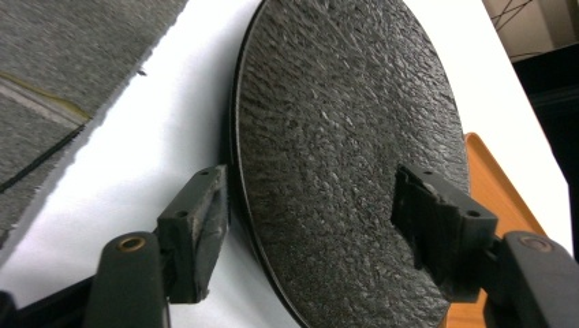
[INFO] pixel x=404, y=66 distance to camera: 19.7 centimetres.
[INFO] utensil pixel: Not in this picture.
[INFO] plate (x, y): x=342, y=137
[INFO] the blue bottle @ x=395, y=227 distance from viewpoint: Can't see any blue bottle.
